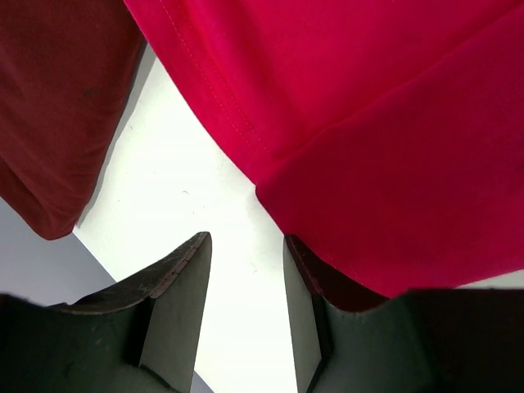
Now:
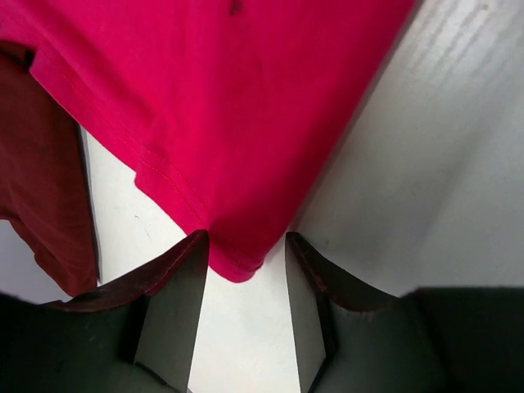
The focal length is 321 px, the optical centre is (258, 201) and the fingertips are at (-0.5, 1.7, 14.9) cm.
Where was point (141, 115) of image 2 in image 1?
[286, 124]
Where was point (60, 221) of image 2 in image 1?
[69, 168]
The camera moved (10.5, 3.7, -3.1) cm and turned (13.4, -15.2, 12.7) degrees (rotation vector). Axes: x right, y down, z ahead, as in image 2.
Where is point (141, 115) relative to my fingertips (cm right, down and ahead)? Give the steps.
Same point in image 1: (286, 124)
Lens distortion: small
Corrected for the turn = (286, 124) rotated by (-13.4, 15.2, -12.7) degrees = (363, 184)
Shift in x = 363 − 141 = 222 px
Pixels from centre = 363 − 258 = 105 px
Depth = (focal length × move right − pixels from centre × move ahead) / shift = (321 × 10.5 − 105 × (-3.1)) / 222 = (3370.5 − (-325.5)) / 222 = 3696 / 222 = 16.6 cm
Right of the camera = (x − centre x) × depth / focal length = (141 − 258) × 16.6 / 321 = -6.1 cm
Down from the camera = (y − centre y) × depth / focal length = (115 − 201) × 16.6 / 321 = -4.4 cm
From the fingertips = (right, down, depth) − fingertips = (-6.1, -4.4, 16.6) − (-0.5, 1.7, 14.9) = (-5.6, -6.1, 1.7) cm
Between the fingers? no
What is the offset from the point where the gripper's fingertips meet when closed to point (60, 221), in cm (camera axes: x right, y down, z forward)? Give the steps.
Same point in image 1: (69, 168)
Lens distortion: small
Corrected for the turn = (69, 168) rotated by (-13.4, 15.2, -12.7) degrees = (174, 273)
Shift in x = 174 − 60 = 114 px
Pixels from centre = 174 − 258 = -84 px
Depth = (focal length × move right − pixels from centre × move ahead) / shift = (321 × 10.5 − (-84) × (-3.1)) / 114 = (3370.5 − 260.4) / 114 = 3110.1 / 114 = 27.3 cm
Right of the camera ≈ -17.0 cm
Down from the camera ≈ 1.7 cm
From the fingertips = (right, down, depth) − fingertips = (-17.0, 1.7, 27.3) − (-0.5, 1.7, 14.9) = (-16.5, 0.0, 12.4) cm
Between the fingers? no
